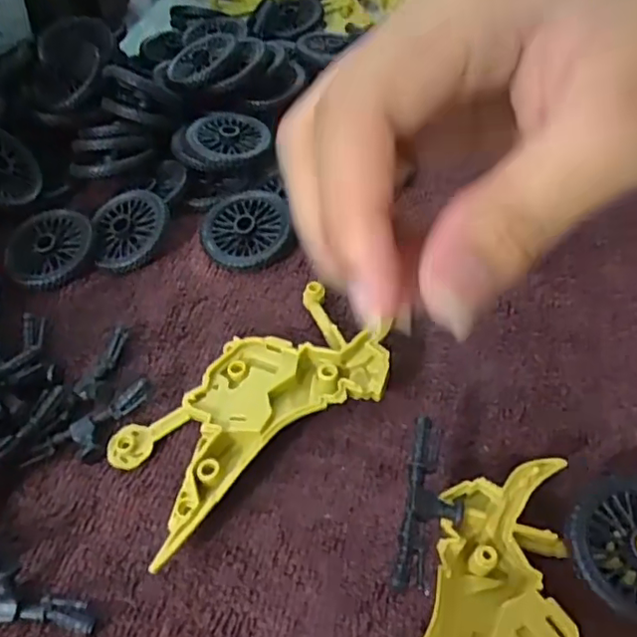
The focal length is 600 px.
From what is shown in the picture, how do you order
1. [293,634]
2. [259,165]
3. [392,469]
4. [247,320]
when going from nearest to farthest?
1. [293,634]
2. [392,469]
3. [247,320]
4. [259,165]

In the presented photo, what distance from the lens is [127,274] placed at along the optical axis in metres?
0.243

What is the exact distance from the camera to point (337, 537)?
17.2 cm

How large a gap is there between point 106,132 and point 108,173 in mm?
24

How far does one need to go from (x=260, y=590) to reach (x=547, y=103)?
141 mm

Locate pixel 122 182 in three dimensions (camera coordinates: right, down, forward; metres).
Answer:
(-0.086, -0.060, 0.265)

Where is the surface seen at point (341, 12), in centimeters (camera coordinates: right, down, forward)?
(1.4, -18.7, 36.9)

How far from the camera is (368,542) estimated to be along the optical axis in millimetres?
171

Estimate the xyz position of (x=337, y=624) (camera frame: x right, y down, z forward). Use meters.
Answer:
(0.005, 0.080, 0.157)

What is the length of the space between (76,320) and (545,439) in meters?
0.172

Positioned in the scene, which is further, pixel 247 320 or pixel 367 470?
pixel 247 320

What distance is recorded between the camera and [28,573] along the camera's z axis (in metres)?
0.170

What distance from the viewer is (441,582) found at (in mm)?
153

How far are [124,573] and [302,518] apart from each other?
51 mm

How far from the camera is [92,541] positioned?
17.4 cm

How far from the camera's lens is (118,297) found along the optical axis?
0.237m

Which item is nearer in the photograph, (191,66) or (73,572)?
(73,572)

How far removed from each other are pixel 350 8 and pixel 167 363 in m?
0.265

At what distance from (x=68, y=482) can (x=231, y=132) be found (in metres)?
0.164

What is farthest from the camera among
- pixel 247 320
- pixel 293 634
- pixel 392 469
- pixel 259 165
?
pixel 259 165

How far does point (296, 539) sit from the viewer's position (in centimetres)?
17.3

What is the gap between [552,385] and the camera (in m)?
0.200
